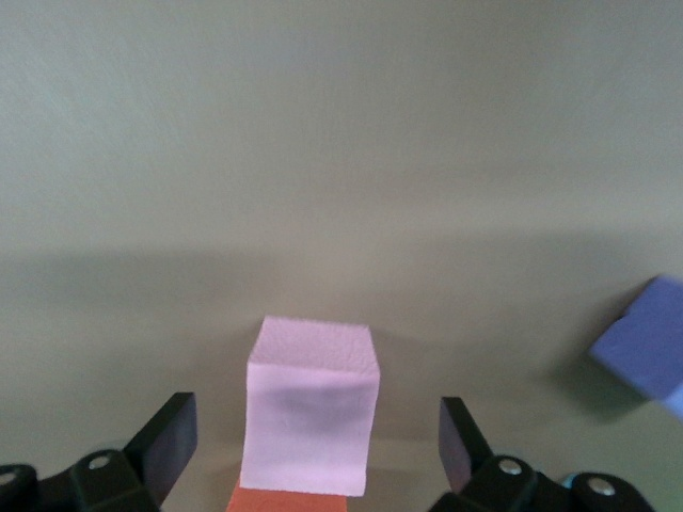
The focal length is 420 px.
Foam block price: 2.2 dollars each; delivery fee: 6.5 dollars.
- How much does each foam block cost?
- 2.2 dollars
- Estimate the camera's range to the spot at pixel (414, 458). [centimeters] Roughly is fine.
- approx. 25 cm
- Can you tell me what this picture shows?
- Two black gripper fingers are open on either side of a pink block with something orange below it, and a bluish-purple block sits at the right on a plain pale surface.
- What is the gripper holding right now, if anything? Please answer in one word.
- Nothing
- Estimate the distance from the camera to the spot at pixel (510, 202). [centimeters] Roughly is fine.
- approx. 22 cm
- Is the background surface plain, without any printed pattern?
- Yes, the surface is plain.
